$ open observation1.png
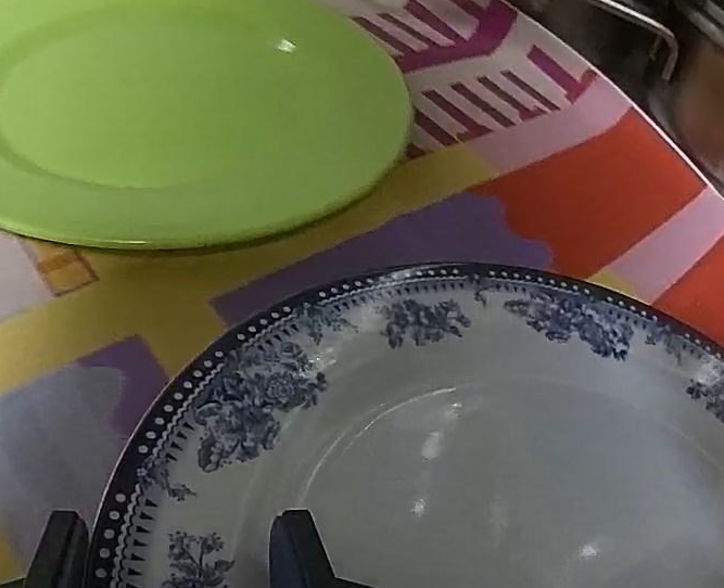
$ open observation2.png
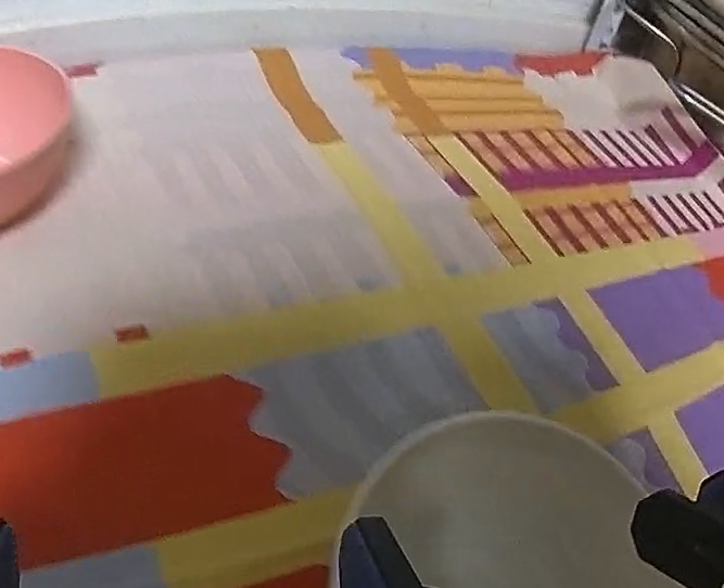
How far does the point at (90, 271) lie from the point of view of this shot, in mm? 272 mm
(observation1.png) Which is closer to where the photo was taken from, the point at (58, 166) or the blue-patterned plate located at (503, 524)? The blue-patterned plate located at (503, 524)
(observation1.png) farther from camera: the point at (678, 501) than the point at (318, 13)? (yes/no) No
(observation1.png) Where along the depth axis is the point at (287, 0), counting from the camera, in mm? 320 mm
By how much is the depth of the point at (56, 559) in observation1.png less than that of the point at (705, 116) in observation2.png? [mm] 411 mm
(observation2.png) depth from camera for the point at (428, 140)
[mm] 421 mm
